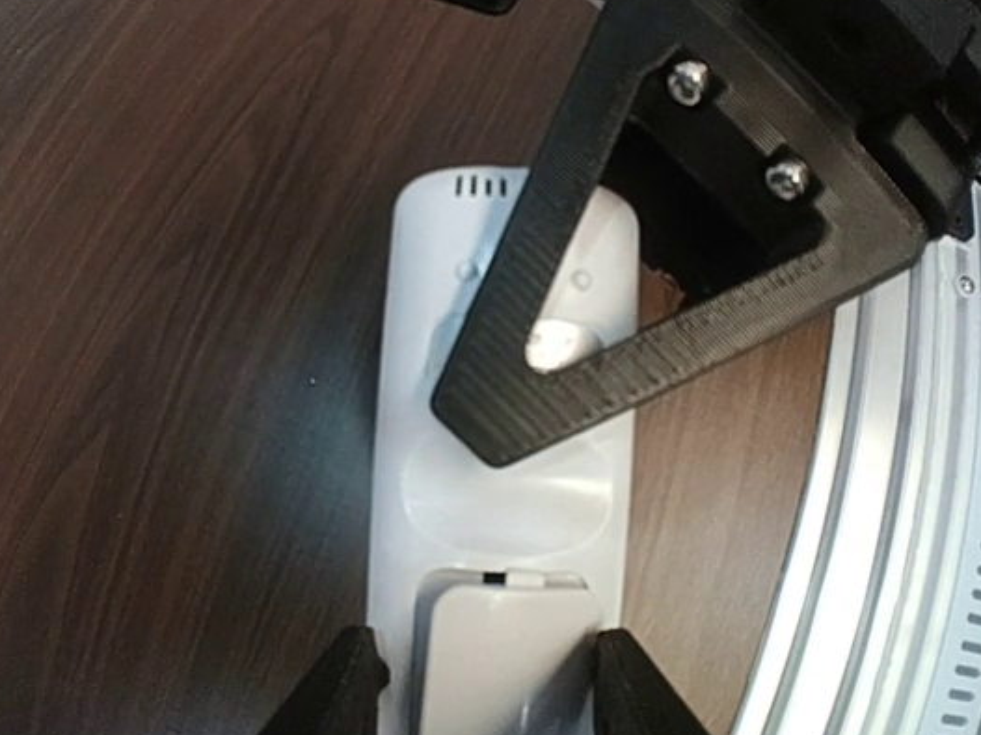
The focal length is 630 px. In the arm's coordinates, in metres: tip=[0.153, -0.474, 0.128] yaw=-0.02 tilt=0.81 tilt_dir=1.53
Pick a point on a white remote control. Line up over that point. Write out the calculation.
White remote control: pixel (510, 482)
Going straight down, the gripper lands at: (485, 658)
Error right in the picture ≈ 0.003 m
Error up in the picture ≈ 0.029 m
Picture right, in the arm's axes = (cos(yaw), sin(yaw)) = (cos(-0.02), sin(-0.02)) = (1.000, -0.020)
Picture up, in the arm's axes = (-sin(yaw), cos(yaw)) = (0.020, 1.000)
Move = error right * picture right + error up * picture up = 0.003 * (1.000, -0.020) + 0.029 * (0.020, 1.000) = (0.004, 0.029) m
New position = tip + move = (0.153, -0.474) + (0.004, 0.029) = (0.157, -0.445) m
Length of the move = sqrt(0.004^2 + 0.029^2) = 0.029 m
Lined up already (within 0.02 m)? 0.029 >= 0.02, so no
